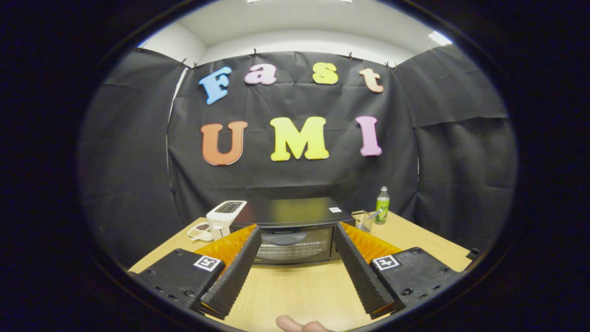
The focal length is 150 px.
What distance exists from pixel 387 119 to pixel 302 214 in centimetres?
99.4

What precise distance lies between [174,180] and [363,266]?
111.1 cm

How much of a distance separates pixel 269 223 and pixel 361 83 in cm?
122.6

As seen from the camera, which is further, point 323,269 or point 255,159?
point 255,159

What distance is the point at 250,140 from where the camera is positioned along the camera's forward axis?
0.854 m

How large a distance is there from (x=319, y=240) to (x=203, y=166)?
82.5 centimetres

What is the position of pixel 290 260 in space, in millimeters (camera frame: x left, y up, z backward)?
(27, -308, -385)

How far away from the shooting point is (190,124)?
784mm

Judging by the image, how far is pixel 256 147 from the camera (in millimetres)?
857

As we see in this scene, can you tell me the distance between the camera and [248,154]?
851 millimetres

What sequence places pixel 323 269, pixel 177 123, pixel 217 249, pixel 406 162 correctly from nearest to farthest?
1. pixel 217 249
2. pixel 323 269
3. pixel 177 123
4. pixel 406 162

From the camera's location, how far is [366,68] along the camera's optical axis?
0.916 meters

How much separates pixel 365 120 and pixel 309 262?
37.45 inches

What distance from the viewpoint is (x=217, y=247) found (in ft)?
0.301

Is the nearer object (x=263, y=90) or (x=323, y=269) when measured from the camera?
(x=323, y=269)

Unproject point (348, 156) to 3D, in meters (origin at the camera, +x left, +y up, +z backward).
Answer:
(-0.302, 0.113, -0.878)

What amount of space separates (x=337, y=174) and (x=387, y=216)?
41.1 cm

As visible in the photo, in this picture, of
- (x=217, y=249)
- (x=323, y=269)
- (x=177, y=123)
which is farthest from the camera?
(x=177, y=123)

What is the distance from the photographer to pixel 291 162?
87.5 centimetres

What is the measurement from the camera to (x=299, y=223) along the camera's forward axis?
1.166 feet

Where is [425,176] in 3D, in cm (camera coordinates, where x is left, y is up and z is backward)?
(-94.8, -3.4, -83.2)

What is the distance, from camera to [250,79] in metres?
0.854

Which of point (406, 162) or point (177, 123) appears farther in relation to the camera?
point (406, 162)
